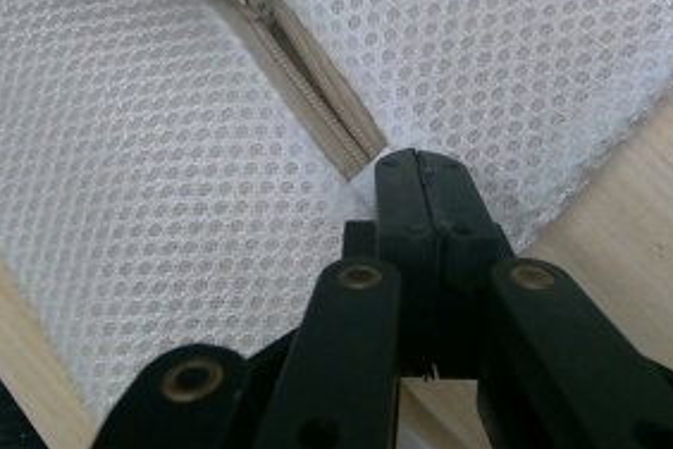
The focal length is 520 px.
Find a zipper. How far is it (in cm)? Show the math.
Location: (299, 70)
Opposite edges: (272, 80), (318, 46)
Span in the image = sqrt((318 - 272)**2 + (80 - 46)**2) = 57 px
True span ~ 1.3 cm
Distance = focal length * true span / span in the image = 520 * 1.3 / 57 = 11.9 cm
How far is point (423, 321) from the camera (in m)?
0.073
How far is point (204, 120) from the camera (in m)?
0.120
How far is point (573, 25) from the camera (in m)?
0.110
